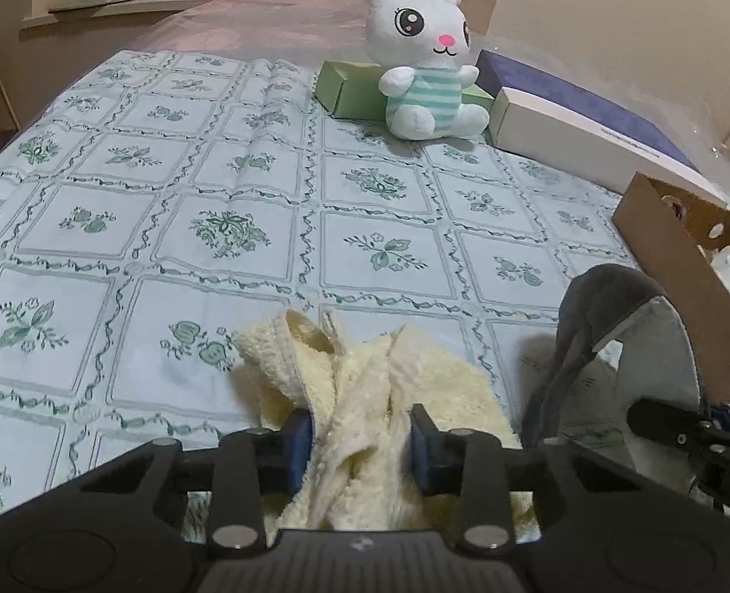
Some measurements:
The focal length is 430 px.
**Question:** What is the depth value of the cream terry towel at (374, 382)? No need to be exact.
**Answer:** around 15 centimetres

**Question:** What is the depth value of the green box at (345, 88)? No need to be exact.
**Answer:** around 40 centimetres

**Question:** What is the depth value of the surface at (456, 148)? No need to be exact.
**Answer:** around 42 centimetres

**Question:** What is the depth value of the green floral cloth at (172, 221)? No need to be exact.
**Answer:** around 25 centimetres

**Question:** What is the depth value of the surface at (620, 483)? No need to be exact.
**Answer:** around 7 centimetres

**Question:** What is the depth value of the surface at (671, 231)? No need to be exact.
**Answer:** around 31 centimetres

